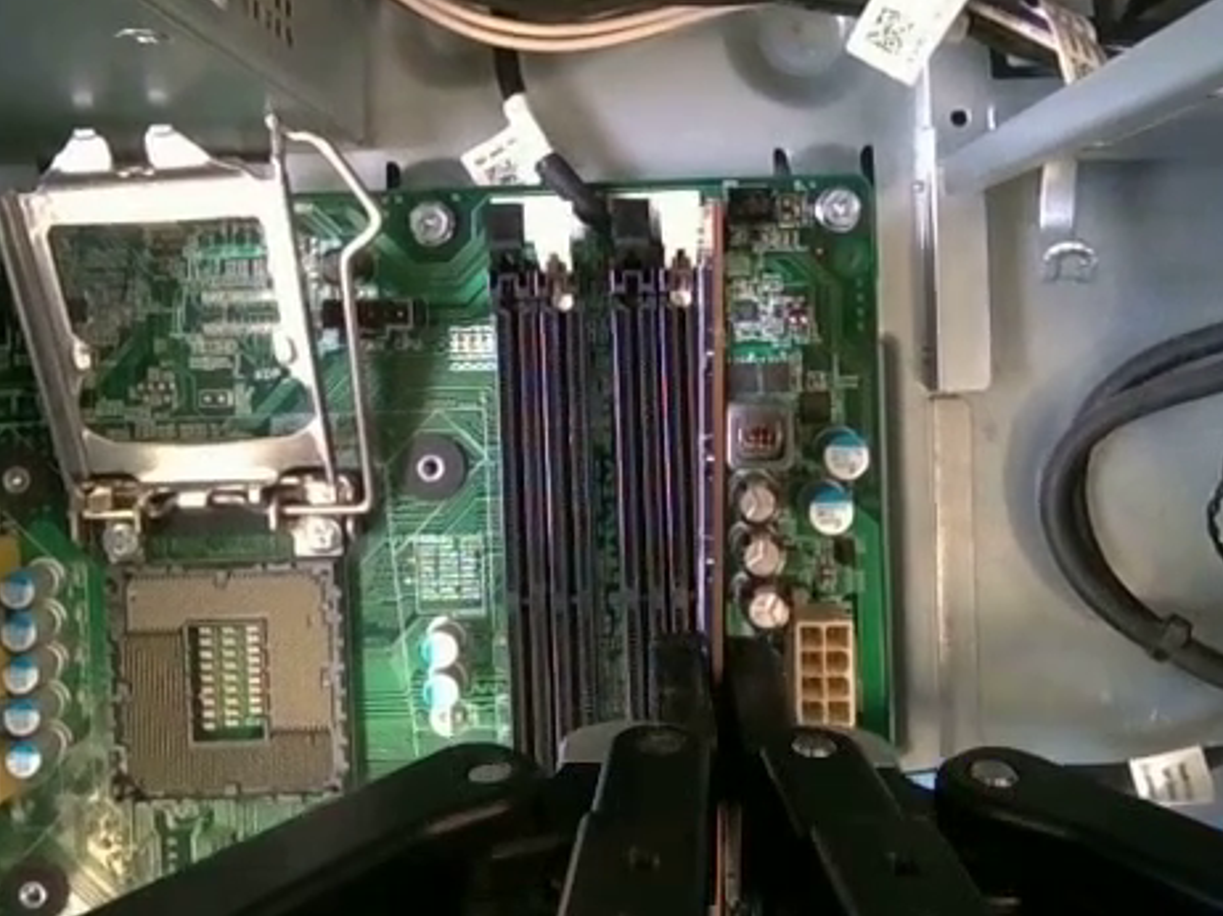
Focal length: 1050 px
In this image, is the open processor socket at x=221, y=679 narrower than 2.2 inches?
Yep.
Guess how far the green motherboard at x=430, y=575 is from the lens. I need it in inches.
The camera is 7.4 inches from the green motherboard at x=430, y=575.
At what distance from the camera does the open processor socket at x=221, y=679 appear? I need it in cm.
About 18.7 centimetres.
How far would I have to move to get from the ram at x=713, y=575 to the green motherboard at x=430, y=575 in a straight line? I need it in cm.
My estimate is 5.2 centimetres.
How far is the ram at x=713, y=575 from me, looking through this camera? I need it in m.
About 0.175 metres from the camera.
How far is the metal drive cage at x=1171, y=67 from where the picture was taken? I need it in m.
0.107 metres.
